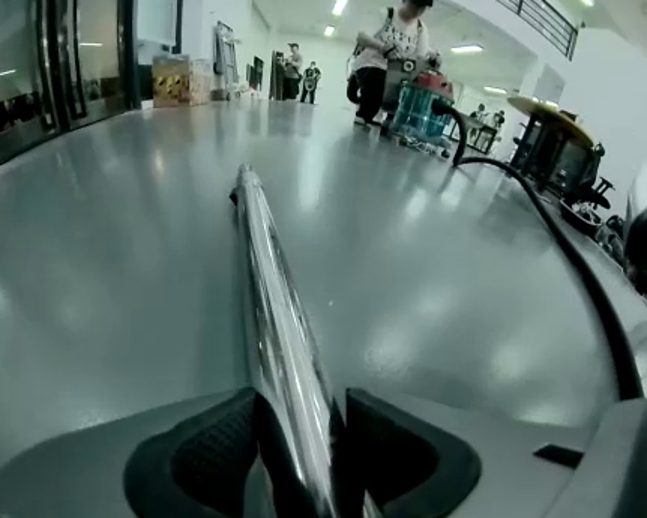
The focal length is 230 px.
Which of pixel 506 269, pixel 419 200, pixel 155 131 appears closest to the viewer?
pixel 506 269

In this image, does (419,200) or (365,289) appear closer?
(365,289)

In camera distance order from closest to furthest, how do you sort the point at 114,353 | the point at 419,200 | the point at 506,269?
the point at 114,353, the point at 506,269, the point at 419,200

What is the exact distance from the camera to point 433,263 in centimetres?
33.7

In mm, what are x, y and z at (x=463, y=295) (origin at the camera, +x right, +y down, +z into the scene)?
(196, 47, 294)

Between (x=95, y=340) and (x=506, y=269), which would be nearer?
(x=95, y=340)

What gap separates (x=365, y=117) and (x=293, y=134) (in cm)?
141.2

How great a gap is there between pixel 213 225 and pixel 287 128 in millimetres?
926

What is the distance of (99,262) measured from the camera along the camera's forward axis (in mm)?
207

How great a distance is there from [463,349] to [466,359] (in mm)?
13

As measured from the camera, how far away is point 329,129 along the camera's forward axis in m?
1.165

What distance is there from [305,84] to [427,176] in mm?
8738

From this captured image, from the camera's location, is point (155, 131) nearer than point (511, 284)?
No

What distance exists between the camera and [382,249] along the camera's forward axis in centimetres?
33.4

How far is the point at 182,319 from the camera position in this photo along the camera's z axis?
18.4 centimetres

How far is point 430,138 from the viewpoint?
1191mm

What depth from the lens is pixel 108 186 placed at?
1.148ft

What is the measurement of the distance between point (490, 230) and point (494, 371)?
1.397 feet

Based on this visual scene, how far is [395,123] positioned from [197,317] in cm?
146.4

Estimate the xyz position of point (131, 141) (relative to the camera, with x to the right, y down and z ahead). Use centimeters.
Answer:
(-69.5, -45.7, 63.0)

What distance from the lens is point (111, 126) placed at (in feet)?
3.011

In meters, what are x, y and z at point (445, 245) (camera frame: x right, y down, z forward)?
(0.217, -0.026, 0.389)

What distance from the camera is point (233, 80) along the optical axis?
2813 mm
